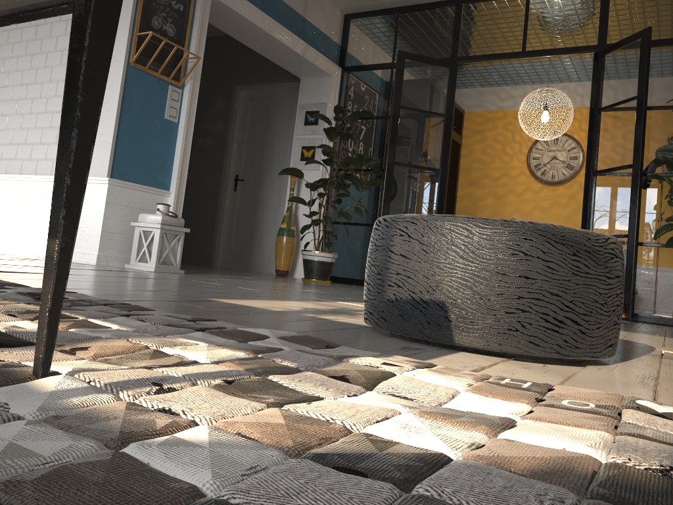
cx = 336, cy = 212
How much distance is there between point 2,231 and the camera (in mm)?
4493

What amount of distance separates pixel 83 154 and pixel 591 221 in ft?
16.3

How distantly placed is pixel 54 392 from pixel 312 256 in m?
4.85

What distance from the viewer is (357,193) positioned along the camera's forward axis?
618cm

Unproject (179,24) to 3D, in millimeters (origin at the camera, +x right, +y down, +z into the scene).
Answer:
(-1194, -1432, 4429)

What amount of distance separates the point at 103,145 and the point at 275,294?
6.24ft

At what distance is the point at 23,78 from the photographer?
458 cm

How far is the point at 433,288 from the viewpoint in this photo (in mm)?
1447

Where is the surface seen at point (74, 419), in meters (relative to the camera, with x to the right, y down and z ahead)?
(-0.22, 0.18, 0.50)

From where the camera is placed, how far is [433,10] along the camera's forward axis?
6.03 m

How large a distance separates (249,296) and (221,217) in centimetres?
483

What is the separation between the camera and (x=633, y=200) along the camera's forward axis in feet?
14.7

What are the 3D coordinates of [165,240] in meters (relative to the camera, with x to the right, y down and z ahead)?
(-1.17, 0.19, 4.00)

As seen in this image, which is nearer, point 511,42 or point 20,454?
point 20,454

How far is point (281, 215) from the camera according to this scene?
688 centimetres

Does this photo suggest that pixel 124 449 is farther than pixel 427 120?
No

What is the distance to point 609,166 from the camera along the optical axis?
4.82 metres

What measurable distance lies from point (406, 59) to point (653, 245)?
2751 mm

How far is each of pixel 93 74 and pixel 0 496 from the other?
0.44m

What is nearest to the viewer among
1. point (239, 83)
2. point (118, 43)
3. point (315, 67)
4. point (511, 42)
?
point (118, 43)

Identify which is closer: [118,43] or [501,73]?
[118,43]

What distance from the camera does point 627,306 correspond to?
4408 millimetres

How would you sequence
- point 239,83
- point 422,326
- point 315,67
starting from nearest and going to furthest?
point 422,326, point 315,67, point 239,83
